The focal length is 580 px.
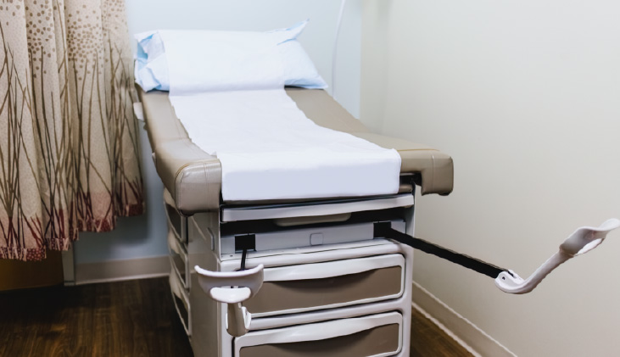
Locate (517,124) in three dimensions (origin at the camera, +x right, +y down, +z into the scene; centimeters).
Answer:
(54, -14, 153)

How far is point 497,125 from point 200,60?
90 cm

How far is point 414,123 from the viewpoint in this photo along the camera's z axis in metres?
2.04

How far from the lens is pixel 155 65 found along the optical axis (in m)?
1.77

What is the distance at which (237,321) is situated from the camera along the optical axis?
1027 millimetres

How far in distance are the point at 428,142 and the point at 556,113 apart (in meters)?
0.60

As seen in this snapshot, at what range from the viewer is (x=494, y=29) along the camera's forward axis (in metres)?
1.60

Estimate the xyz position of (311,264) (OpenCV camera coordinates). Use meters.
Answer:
(0.00, 0.18, 1.21)

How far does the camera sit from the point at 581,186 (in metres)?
1.33

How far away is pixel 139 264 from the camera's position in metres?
2.32

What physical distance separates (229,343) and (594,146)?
897 mm

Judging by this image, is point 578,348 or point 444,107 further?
point 444,107

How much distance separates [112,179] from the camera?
2.06 meters

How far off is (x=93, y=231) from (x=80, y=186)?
194mm

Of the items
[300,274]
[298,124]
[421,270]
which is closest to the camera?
[300,274]

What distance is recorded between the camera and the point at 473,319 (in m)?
1.74

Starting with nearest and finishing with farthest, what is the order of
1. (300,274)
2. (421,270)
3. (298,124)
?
(300,274)
(298,124)
(421,270)

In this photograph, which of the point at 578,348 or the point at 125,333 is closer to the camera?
the point at 578,348

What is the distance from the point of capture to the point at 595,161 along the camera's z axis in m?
1.29

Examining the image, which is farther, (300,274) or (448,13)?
(448,13)

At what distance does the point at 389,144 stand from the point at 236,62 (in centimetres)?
70

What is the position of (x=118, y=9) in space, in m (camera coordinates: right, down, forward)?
(-0.66, -0.58, 2.02)

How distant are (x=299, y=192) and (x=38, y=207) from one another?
1.06 m
